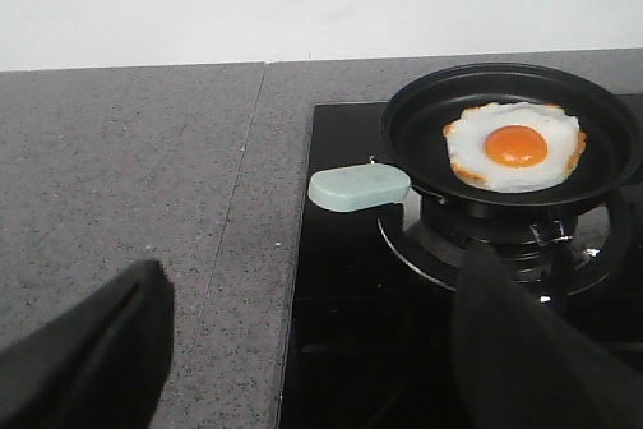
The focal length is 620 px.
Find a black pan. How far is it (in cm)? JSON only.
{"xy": [433, 101], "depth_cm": 46.7}
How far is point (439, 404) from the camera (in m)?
0.350
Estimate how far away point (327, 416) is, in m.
0.348
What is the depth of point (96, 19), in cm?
68.3
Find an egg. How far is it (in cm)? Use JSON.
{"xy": [507, 146], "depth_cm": 41.0}
